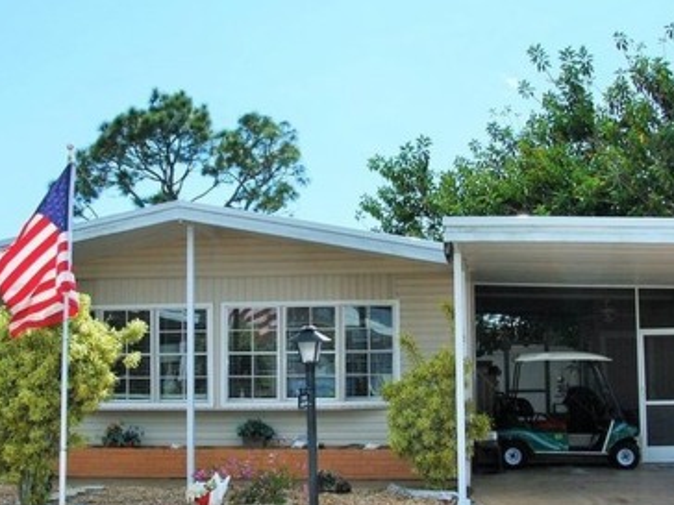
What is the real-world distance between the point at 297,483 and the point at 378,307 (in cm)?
277

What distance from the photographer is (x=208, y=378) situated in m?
14.2

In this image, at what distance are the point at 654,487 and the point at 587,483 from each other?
2.55 ft

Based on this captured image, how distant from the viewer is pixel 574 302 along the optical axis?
1573 centimetres

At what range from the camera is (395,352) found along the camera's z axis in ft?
45.8

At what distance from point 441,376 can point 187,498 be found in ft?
10.1

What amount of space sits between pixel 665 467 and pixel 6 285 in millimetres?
9665

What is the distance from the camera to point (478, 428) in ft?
39.0

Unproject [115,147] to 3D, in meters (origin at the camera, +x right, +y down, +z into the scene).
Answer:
(-7.26, -3.46, 34.04)

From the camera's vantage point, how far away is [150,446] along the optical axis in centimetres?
1408

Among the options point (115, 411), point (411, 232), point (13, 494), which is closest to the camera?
point (13, 494)

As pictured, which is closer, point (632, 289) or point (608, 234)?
point (608, 234)

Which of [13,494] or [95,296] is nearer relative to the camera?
[13,494]

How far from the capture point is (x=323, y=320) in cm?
1409

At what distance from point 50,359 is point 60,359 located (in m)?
0.09

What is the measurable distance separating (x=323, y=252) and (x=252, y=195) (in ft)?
70.8

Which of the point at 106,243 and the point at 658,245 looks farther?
the point at 106,243

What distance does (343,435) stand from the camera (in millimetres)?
13931

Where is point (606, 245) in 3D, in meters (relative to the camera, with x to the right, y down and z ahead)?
(2.60, -0.07, 10.26)

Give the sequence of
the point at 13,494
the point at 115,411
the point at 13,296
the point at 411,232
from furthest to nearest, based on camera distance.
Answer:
the point at 411,232 > the point at 115,411 > the point at 13,494 > the point at 13,296

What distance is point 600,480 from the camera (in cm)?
1328

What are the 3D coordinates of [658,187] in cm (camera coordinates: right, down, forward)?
(617, -125, 2048)

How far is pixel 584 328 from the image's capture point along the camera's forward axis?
51.5 ft
